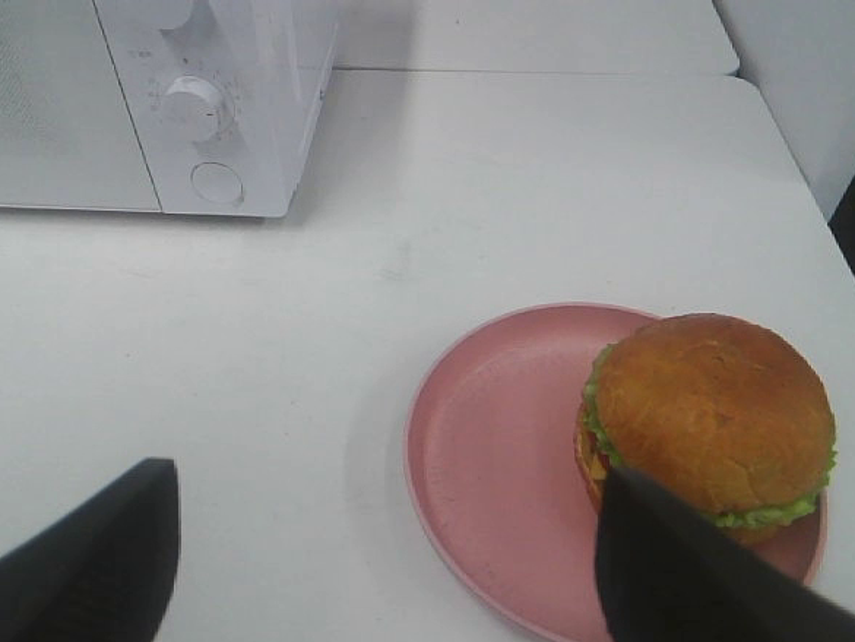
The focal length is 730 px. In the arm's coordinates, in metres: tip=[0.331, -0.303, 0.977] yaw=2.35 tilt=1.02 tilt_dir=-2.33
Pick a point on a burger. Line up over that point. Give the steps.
Burger: at (706, 417)
Where the gripper would land: below the image
Error right in the image ~ 0.119 m
Error up in the image ~ 0.098 m
Image right, in the arm's axes = (cos(yaw), sin(yaw)) = (cos(2.35), sin(2.35)) = (-0.703, 0.711)
Image up, in the arm's axes = (-sin(yaw), cos(yaw)) = (-0.711, -0.703)
Move = error right * image right + error up * image up = 0.119 * (-0.703, 0.711) + 0.098 * (-0.711, -0.703) = (-0.153, 0.016) m
Goal = tip + move = (0.331, -0.303) + (-0.153, 0.016) = (0.178, -0.287) m
Length of the move = sqrt((-0.153)**2 + 0.016**2) = 0.154 m
Lined up already (within 0.02 m)? 0.154 >= 0.02, so no
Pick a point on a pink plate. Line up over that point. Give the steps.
Pink plate: at (513, 470)
Where the gripper would land: below the image
Error right in the image ~ 0.054 m
Error up in the image ~ 0.122 m
Image right, in the arm's axes = (cos(yaw), sin(yaw)) = (cos(2.35), sin(2.35)) = (-0.703, 0.711)
Image up, in the arm's axes = (-sin(yaw), cos(yaw)) = (-0.711, -0.703)
Move = error right * image right + error up * image up = 0.054 * (-0.703, 0.711) + 0.122 * (-0.711, -0.703) = (-0.125, -0.047) m
Goal = tip + move = (0.331, -0.303) + (-0.125, -0.047) = (0.206, -0.350) m
Length of the move = sqrt((-0.125)**2 + (-0.047)**2) = 0.134 m
Lined up already (within 0.02 m)? 0.134 >= 0.02, so no
